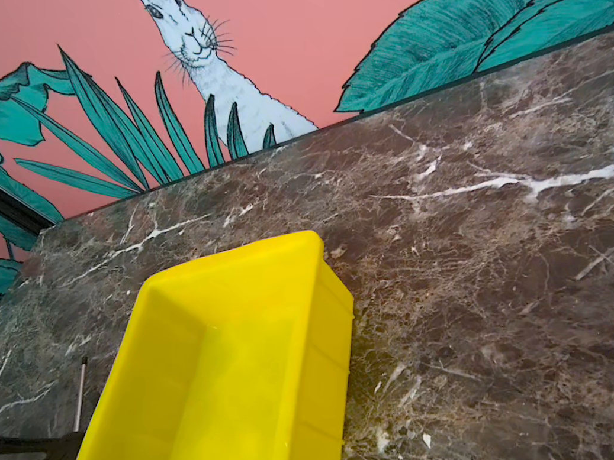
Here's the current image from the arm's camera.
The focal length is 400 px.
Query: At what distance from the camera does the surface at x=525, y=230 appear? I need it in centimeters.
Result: 27.1 centimeters
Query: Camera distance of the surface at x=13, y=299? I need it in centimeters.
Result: 70.0 centimeters
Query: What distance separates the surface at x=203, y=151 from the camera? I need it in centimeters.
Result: 60.0 centimeters
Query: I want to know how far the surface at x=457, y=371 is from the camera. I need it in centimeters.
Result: 24.0 centimeters
